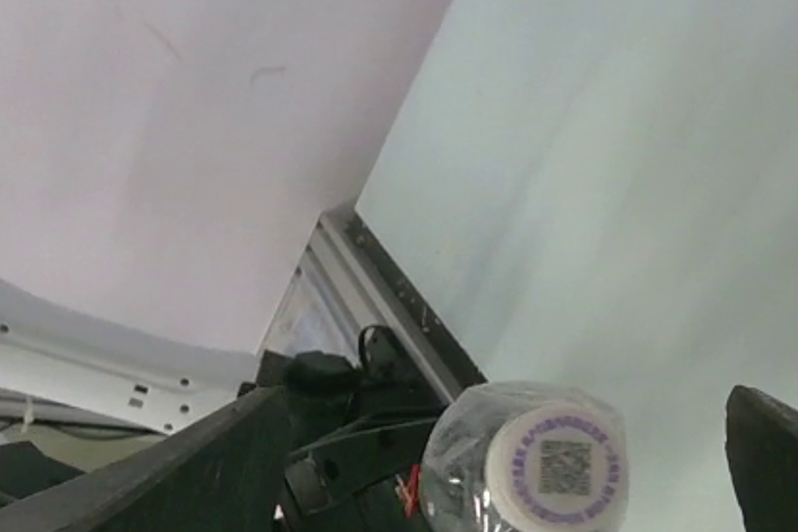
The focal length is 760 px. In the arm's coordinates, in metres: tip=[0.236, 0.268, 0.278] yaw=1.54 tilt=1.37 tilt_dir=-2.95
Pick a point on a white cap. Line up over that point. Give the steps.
White cap: at (556, 463)
Where the gripper would land: (619, 427)
Error right in the image ≈ -0.012 m
Error up in the image ≈ -0.007 m
Image right, in the arm's axes = (cos(yaw), sin(yaw)) = (cos(1.54), sin(1.54)) = (0.031, 1.000)
Image up, in the arm's axes = (-sin(yaw), cos(yaw)) = (-1.000, 0.031)
Move = error right × image right + error up × image up = -0.012 × (0.031, 1.000) + (-0.007) × (-1.000, 0.031) = (0.007, -0.012) m
New position = tip + move = (0.236, 0.268) + (0.007, -0.012) = (0.243, 0.256) m
Distance to move = √(0.007² + (-0.012)²) = 0.014 m
Lined up before the move (within 0.02 m)? 0.014 < 0.02, so yes
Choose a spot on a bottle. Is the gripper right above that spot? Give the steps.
Bottle: at (523, 488)
Where the gripper would land: (619, 427)
Error right in the image ≈ -0.018 m
Error up in the image ≈ -0.013 m
Image right, in the arm's axes = (cos(yaw), sin(yaw)) = (cos(1.54), sin(1.54)) = (0.031, 1.000)
Image up, in the arm's axes = (-sin(yaw), cos(yaw)) = (-1.000, 0.031)
Move = error right × image right + error up × image up = -0.018 × (0.031, 1.000) + (-0.013) × (-1.000, 0.031) = (0.012, -0.018) m
New position = tip + move = (0.236, 0.268) + (0.012, -0.018) = (0.248, 0.250) m
Distance to move = √(0.012² + (-0.018)²) = 0.022 m
Lined up (within 0.02 m)? 0.022 ≥ 0.02, so no
